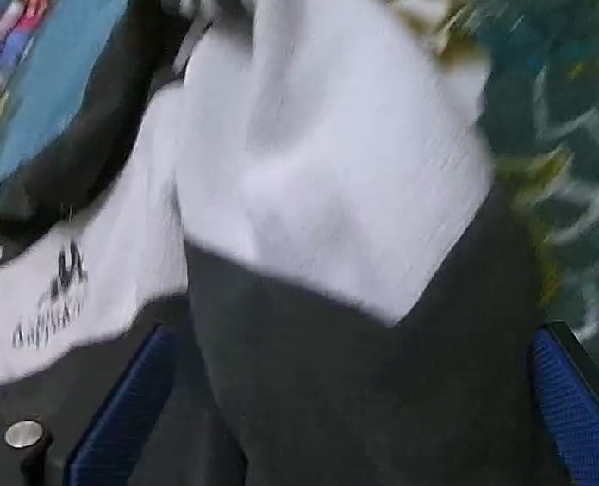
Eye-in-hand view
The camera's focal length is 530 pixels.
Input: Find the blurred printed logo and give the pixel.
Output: [52, 297]
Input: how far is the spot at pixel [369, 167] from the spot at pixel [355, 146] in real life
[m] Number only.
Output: 0.009
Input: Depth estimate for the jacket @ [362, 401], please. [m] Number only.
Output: 0.123
